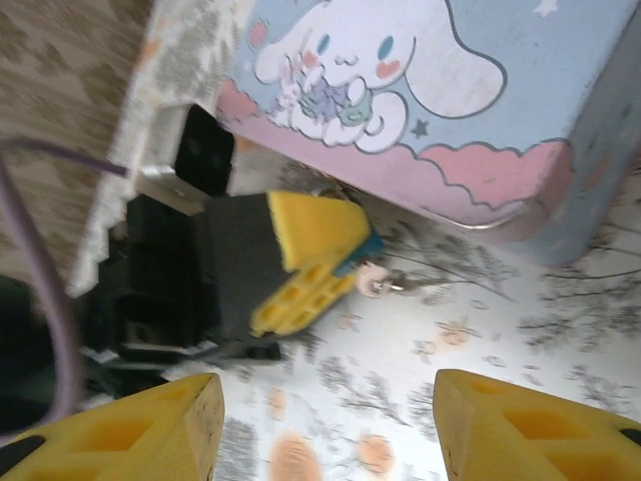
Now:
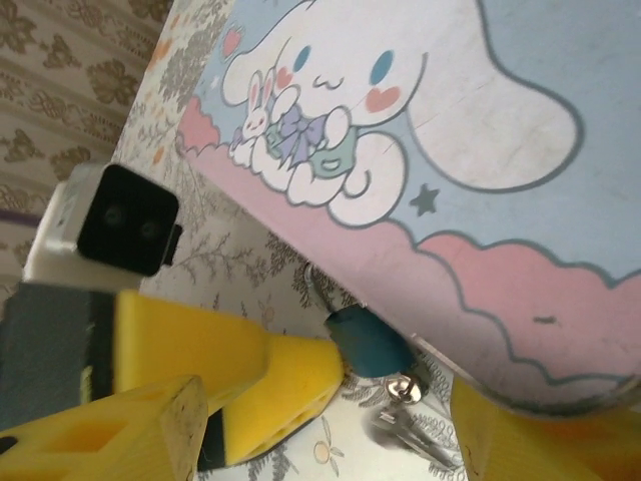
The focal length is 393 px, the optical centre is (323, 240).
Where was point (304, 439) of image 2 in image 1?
[330, 317]
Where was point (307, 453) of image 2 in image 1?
[334, 326]
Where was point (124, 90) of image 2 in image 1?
[114, 91]
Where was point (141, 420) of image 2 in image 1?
on the gripper
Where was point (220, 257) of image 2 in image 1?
hidden
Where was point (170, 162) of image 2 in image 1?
hidden
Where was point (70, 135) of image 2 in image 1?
[68, 137]
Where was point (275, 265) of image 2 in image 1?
hidden
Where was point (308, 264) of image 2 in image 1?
[317, 193]
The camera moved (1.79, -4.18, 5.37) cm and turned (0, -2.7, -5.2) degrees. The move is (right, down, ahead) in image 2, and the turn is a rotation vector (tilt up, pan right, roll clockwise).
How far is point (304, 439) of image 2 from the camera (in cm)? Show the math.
Match in image 1: (330, 317)
Lens distortion: small
Corrected for the turn = (330, 317) rotated by (0, 2.7, 5.2) degrees = (342, 318)
Disparity in y = 318 - 439 = -121 px
Pixels from centre = 318 - 240 = 78 px
Depth = (focal length * move down - pixels from centre * move ahead) / disparity = (393 * (-4.18) - 78 * 5.37) / (-121) = (-1642.74 - 418.86) / (-121) = -2061.6 / (-121) = 17.0 cm
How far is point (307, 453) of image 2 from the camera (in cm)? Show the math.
Match in image 1: (334, 326)
Lens distortion: small
Corrected for the turn = (334, 326) rotated by (0, 2.7, 5.2) degrees = (345, 328)
Disparity in y = 328 - 453 = -125 px
Pixels from centre = 328 - 240 = 88 px
Depth = (focal length * move down - pixels from centre * move ahead) / disparity = (393 * (-4.18) - 88 * 5.37) / (-125) = (-1642.74 - 472.56) / (-125) = -2115.3 / (-125) = 16.9 cm
